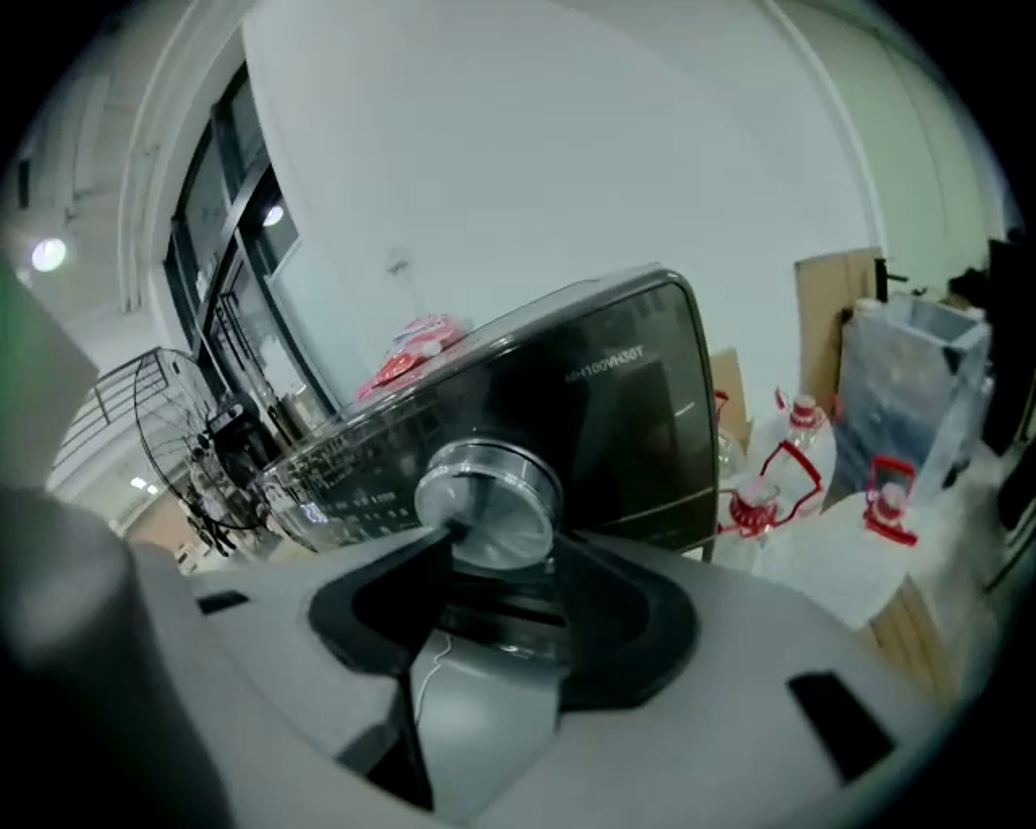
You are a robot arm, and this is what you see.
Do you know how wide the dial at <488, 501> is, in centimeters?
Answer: 5.6 cm
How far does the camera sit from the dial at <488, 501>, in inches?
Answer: 3.5 in
